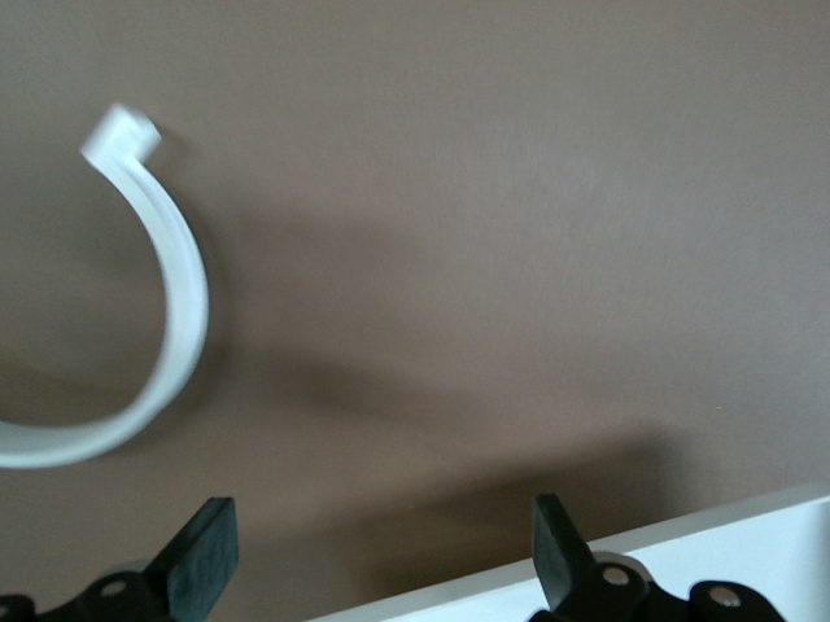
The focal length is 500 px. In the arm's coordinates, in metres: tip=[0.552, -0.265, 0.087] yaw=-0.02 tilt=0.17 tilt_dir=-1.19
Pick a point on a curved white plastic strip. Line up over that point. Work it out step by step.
Curved white plastic strip: pixel (125, 136)
Where the gripper would land: (386, 394)
Offset right in the picture ≈ -0.105 m
Offset up in the picture ≈ 0.125 m
Picture right, in the arm's axes = (cos(yaw), sin(yaw)) = (cos(-0.02), sin(-0.02)) = (1.000, -0.020)
Picture up, in the arm's axes = (-sin(yaw), cos(yaw)) = (0.020, 1.000)
Move = offset right × picture right + offset up × picture up = -0.105 × (1.000, -0.020) + 0.125 × (0.020, 1.000) = (-0.102, 0.127) m
Goal = tip + move = (0.552, -0.265) + (-0.102, 0.127) = (0.450, -0.138) m
Distance to move = √((-0.102)² + 0.127²) = 0.163 m
Lined up already (within 0.02 m)? 0.163 ≥ 0.02, so no
